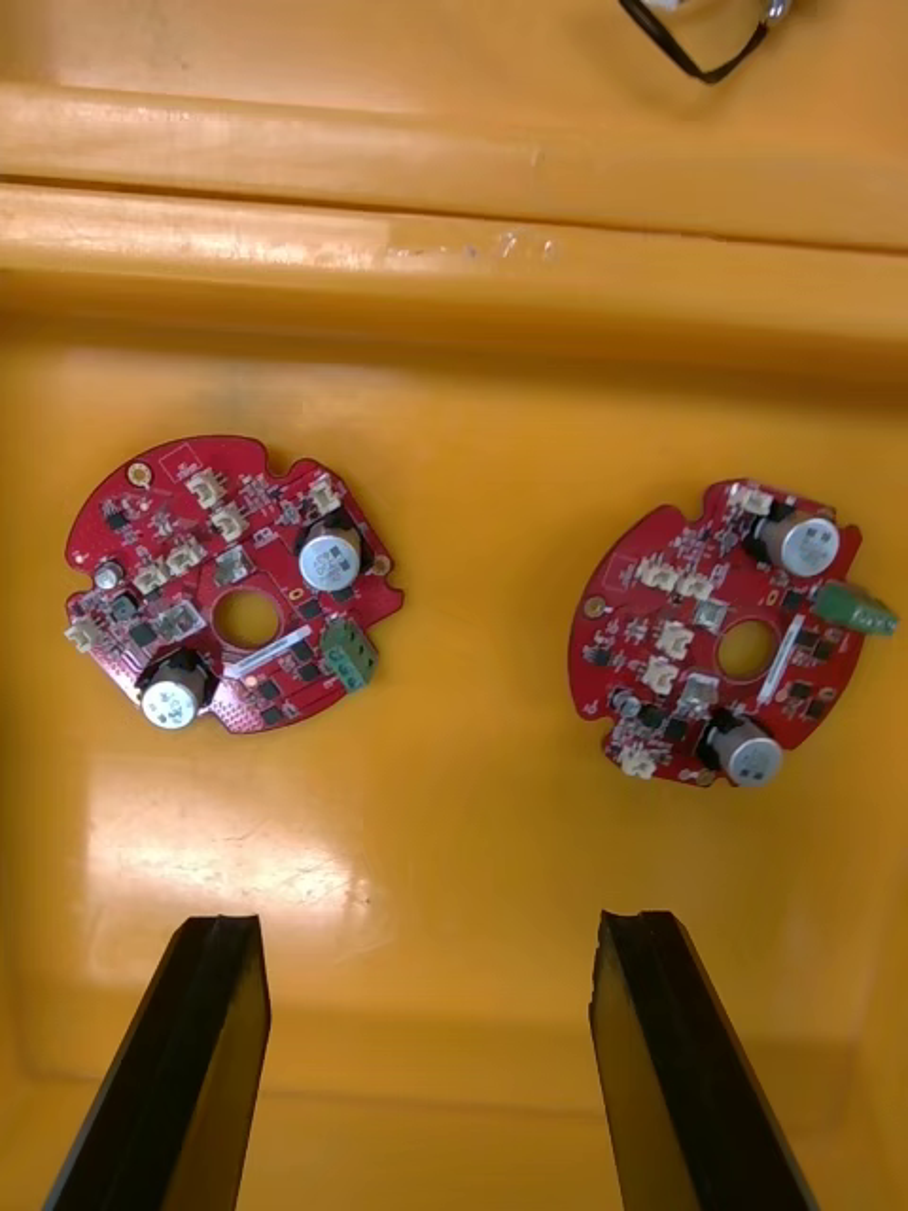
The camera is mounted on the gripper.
Which would leave less of the scene visible when the robot holds it up to its camera, the circuit board at (159, 553) or the green connector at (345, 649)?
=> the circuit board
If one were laid flat on top of the other, which could completely hide the other from above, the green connector or the circuit board at (159, 553)?
=> the circuit board
